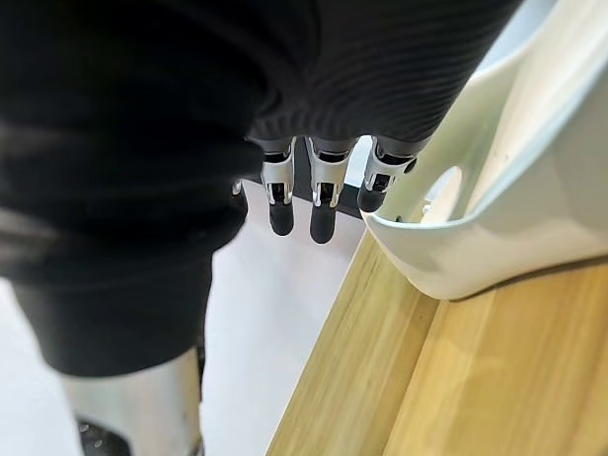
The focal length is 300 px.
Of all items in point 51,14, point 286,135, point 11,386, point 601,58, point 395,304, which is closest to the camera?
point 51,14

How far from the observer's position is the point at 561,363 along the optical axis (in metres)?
0.081

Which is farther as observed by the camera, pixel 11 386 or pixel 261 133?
pixel 11 386

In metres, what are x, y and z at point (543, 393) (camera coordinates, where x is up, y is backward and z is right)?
(-0.046, -0.081, 0.066)

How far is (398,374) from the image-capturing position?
226 millimetres

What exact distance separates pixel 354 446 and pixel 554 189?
21.9 cm

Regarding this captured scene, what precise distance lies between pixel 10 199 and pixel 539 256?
14.7 centimetres

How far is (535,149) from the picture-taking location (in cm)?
8.9

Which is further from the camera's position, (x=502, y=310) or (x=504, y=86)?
(x=504, y=86)

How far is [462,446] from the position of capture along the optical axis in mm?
102

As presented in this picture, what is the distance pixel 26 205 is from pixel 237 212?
0.032m

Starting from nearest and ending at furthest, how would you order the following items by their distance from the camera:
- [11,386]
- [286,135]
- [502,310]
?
[286,135]
[502,310]
[11,386]

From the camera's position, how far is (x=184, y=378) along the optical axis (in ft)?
0.204

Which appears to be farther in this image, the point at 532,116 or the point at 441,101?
the point at 532,116

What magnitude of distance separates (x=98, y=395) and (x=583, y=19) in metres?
0.136

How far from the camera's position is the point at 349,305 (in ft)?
0.829

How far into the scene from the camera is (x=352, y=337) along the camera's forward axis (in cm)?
24.3

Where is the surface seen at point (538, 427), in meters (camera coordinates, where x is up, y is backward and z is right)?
(-0.053, -0.076, 0.062)

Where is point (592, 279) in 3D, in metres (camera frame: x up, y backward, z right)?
(-0.016, -0.089, 0.087)

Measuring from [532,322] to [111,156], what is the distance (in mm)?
126

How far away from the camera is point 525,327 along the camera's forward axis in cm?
10.2

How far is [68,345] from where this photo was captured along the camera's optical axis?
0.164 feet

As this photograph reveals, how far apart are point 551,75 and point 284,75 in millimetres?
74
